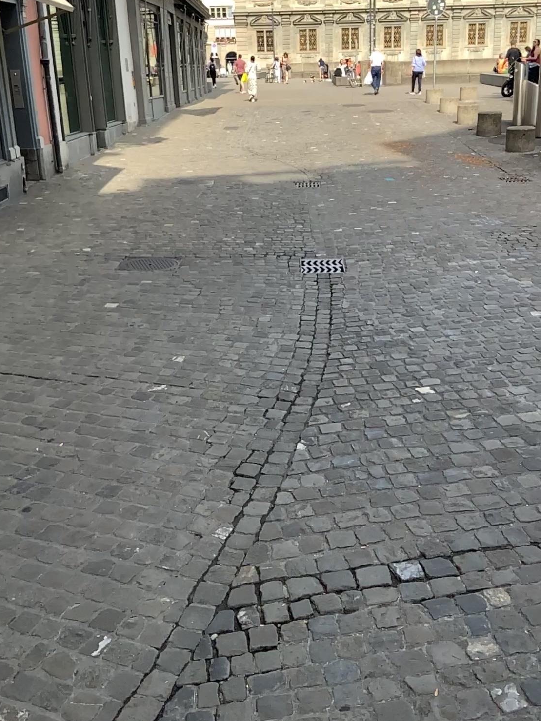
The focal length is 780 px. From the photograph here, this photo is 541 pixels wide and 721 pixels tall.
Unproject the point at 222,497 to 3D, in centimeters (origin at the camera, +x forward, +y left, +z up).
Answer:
(308, 19, -53)

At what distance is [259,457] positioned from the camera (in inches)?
133

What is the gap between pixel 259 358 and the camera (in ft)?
14.8

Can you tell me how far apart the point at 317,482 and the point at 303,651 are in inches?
38.7

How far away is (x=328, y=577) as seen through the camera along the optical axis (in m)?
2.55

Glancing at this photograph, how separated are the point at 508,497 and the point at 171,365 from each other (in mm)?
2127

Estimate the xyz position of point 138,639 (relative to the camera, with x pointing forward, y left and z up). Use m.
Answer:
(2.33, 0.38, -0.81)

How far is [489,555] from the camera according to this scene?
259 centimetres

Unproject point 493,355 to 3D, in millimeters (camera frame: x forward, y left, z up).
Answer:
(4306, -1240, 30)

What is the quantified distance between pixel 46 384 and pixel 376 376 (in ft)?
5.71

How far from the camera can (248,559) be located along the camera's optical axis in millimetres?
2680

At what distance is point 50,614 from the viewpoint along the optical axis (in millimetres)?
2441

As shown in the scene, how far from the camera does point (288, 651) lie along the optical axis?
224cm

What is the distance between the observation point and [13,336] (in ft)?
16.2

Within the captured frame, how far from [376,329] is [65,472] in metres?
2.27

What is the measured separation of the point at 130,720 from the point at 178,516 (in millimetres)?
963

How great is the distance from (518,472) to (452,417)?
57 cm

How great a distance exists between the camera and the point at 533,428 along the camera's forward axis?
3.44 metres
